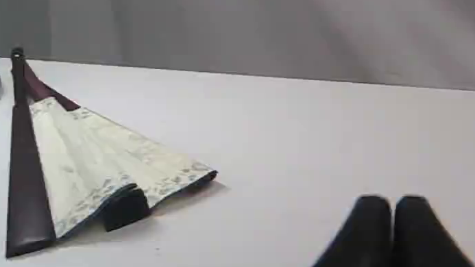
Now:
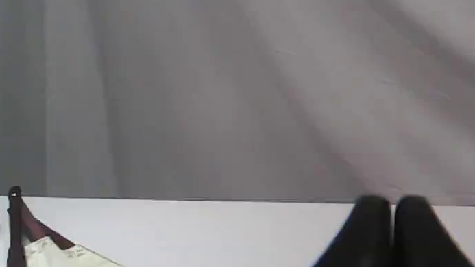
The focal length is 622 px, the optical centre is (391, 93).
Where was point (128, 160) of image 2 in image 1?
[131, 34]
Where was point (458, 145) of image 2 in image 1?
[465, 36]
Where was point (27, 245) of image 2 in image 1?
[32, 104]
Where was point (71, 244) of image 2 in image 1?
[76, 106]
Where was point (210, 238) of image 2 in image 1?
[216, 107]
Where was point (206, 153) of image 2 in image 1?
[210, 31]
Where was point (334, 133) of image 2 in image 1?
[339, 17]
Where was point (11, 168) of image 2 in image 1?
[14, 37]
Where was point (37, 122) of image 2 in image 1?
out of view
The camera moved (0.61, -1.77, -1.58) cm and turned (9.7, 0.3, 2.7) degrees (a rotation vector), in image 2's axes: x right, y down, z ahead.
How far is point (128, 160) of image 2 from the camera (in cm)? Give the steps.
In image 1: (131, 34)
Lens distortion: small
Without the rotation = (131, 34) rotated by (-9.7, -0.3, -2.7) degrees = (127, 152)
Parallax in y = 152 − 160 = -8 px, too small to triangulate
Estimated depth ≈ 148.3 cm
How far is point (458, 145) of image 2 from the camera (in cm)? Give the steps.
In image 1: (465, 36)
Lens distortion: small
Without the rotation = (465, 36) rotated by (-9.7, -0.3, -2.7) degrees = (461, 138)
Parallax in y = 138 − 145 = -7 px, too small to triangulate
Estimated depth ≈ 154.3 cm
